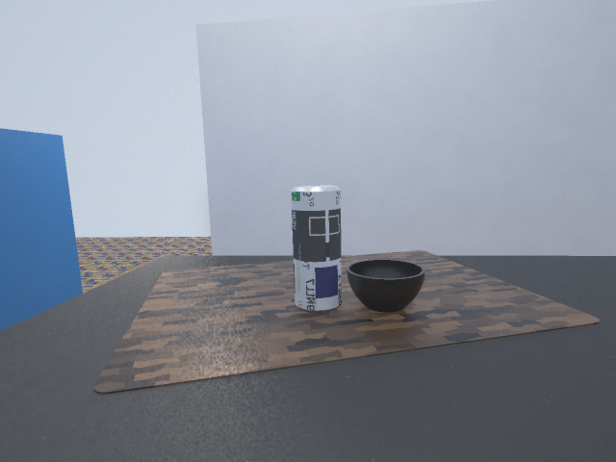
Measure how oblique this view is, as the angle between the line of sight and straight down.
approximately 81°
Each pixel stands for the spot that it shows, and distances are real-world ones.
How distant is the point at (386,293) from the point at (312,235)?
approximately 9.4 cm
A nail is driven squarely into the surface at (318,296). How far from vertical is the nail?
approximately 90°
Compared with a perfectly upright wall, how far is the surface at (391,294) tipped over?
approximately 19°
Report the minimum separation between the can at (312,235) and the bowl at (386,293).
approximately 0.6 cm
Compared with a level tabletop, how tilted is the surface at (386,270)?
approximately 75°
